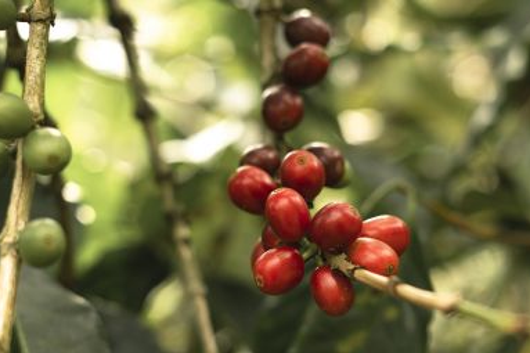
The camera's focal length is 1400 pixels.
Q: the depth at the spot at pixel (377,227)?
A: roughly 42.2 centimeters
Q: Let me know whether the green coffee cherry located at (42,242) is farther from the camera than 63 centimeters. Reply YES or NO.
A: NO
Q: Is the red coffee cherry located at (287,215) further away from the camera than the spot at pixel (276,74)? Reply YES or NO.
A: NO
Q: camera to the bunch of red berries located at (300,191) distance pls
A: roughly 43.3 centimeters
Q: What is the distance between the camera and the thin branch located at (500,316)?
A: roughly 35.1 centimeters
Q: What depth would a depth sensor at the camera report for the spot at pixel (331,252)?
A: roughly 41.2 centimeters
